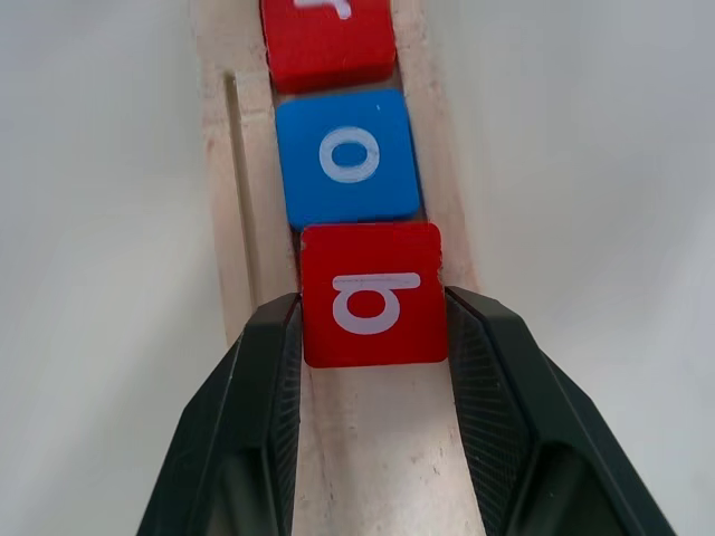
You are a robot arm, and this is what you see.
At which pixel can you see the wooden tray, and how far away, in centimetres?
(381, 446), 11 cm

